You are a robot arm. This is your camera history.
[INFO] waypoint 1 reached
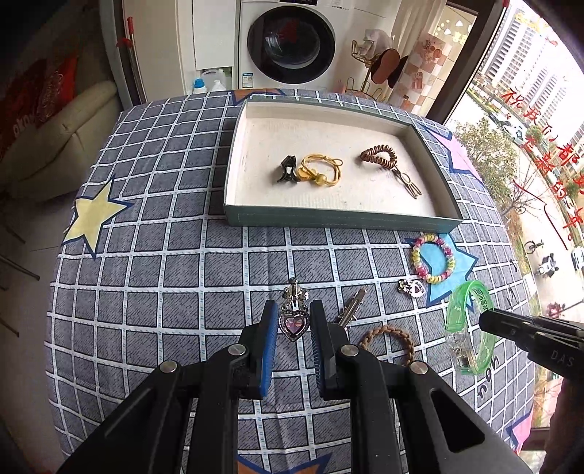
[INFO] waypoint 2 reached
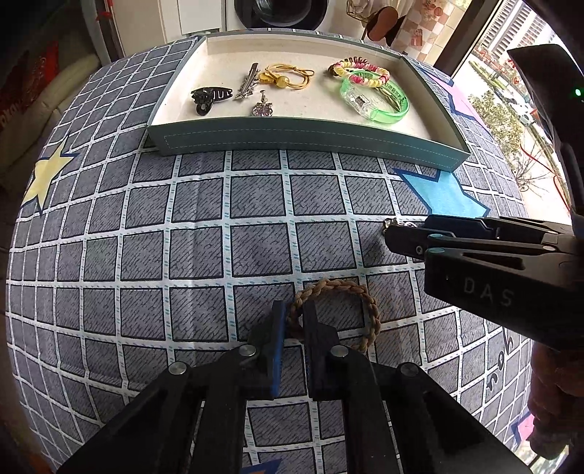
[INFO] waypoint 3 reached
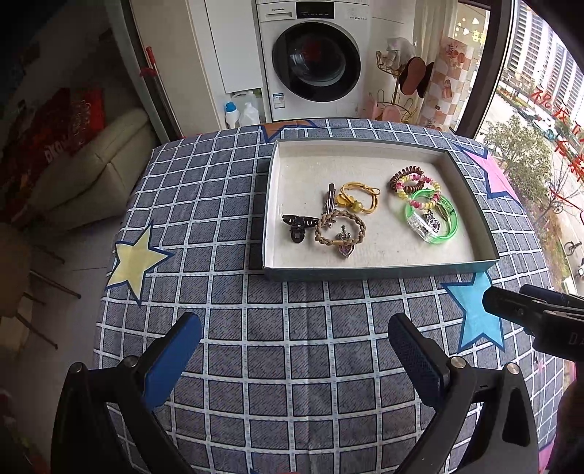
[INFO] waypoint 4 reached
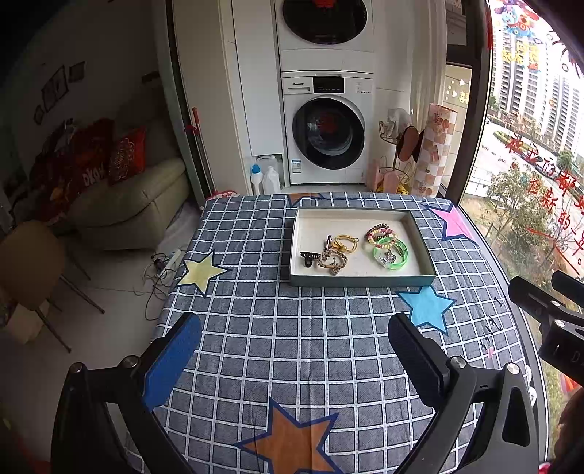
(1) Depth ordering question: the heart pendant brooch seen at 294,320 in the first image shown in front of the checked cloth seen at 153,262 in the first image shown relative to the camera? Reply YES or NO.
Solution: YES
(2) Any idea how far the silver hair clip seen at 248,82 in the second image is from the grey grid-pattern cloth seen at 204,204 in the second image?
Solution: 14.2 cm
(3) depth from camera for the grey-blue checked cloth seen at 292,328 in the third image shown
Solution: 21.5 cm
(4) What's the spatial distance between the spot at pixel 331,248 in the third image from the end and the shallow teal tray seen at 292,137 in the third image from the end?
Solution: 8.8 cm
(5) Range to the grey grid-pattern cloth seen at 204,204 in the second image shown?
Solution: 14.6 cm
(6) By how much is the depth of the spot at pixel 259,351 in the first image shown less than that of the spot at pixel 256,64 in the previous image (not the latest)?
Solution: 88.1 cm
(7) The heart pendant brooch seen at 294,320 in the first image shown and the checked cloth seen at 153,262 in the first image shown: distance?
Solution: 16.4 cm
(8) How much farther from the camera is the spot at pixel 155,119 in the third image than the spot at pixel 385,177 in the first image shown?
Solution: 61.0 cm
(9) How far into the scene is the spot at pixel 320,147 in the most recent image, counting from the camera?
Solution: 140.6 cm
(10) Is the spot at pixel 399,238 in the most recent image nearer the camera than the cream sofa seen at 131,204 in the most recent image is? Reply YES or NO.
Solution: YES
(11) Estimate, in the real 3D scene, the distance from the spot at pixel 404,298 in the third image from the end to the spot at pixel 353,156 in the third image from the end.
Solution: 12.2 cm
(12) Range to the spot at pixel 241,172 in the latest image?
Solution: 130.9 cm
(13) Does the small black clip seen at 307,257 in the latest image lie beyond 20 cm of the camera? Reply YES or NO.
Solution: YES
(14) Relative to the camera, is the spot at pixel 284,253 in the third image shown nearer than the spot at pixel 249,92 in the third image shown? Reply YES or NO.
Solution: YES
